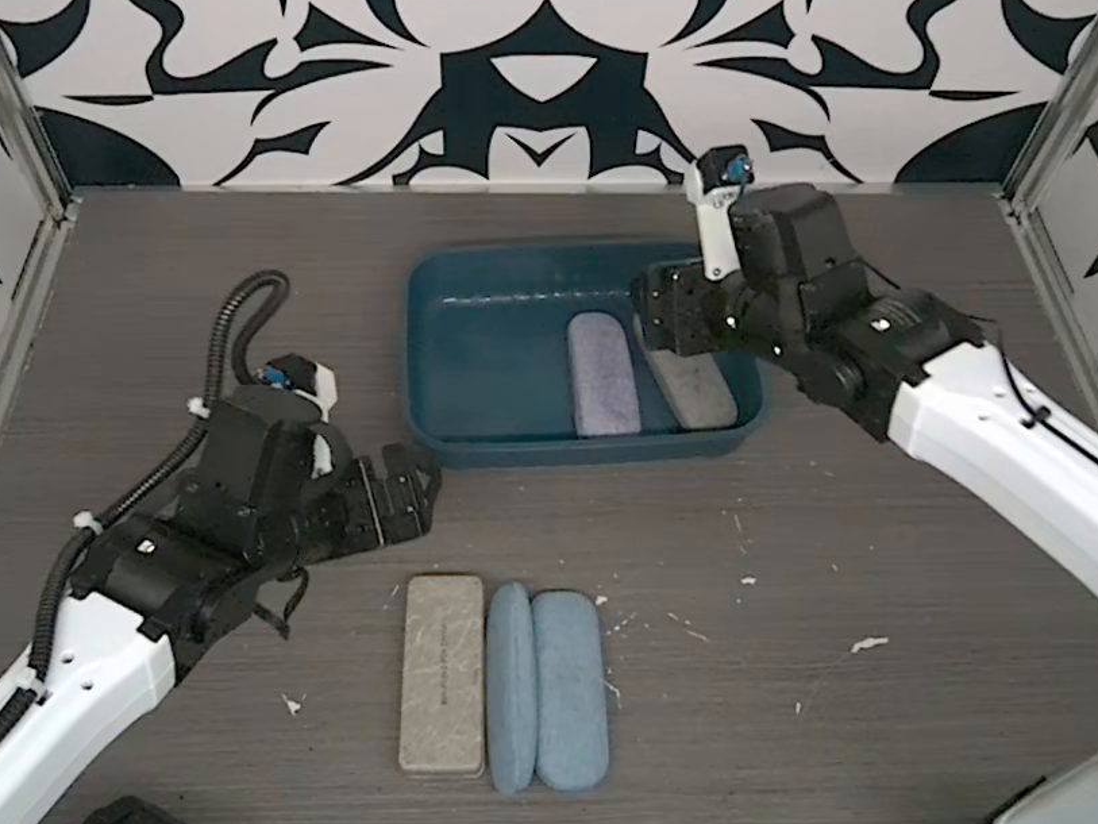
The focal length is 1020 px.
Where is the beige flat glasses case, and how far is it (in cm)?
(442, 674), 83.9 cm
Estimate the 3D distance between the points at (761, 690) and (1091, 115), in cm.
76.0
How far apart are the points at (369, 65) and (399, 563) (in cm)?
54.0
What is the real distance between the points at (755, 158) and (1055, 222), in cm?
38.2
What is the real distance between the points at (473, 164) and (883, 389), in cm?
75.4
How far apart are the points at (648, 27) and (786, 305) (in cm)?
57.4
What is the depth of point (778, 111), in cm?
119.3
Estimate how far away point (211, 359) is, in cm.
60.0
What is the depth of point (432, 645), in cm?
85.7
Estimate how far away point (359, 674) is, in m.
0.876
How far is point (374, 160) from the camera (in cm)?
125.0
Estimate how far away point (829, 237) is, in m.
0.620
